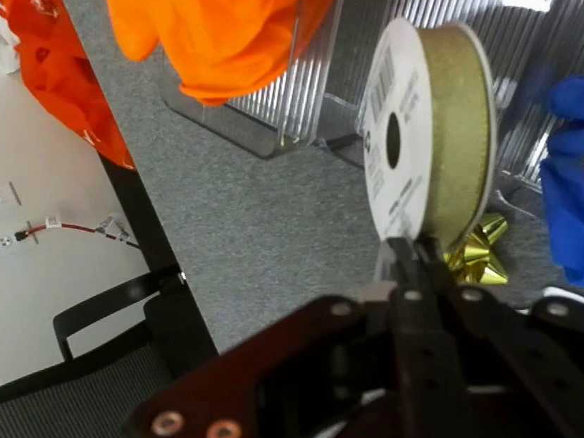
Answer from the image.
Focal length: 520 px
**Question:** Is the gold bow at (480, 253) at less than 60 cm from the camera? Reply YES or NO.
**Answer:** YES

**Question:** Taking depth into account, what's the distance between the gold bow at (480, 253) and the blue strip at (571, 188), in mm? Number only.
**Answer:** 68

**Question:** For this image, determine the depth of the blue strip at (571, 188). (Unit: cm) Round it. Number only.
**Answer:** 21

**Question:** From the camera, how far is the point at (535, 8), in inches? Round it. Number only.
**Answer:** 9

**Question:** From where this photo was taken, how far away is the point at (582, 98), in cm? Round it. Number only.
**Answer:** 22

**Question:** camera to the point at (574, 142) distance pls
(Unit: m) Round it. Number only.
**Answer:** 0.22

